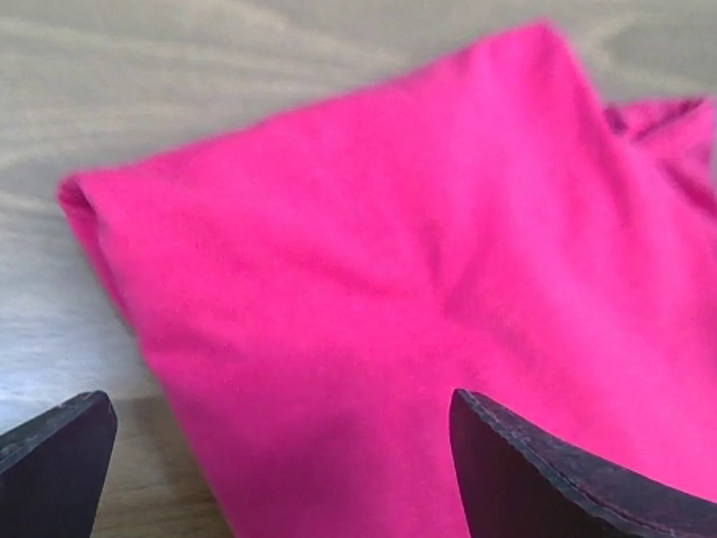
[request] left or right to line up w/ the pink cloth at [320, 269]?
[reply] right
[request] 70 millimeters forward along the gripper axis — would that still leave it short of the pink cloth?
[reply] no
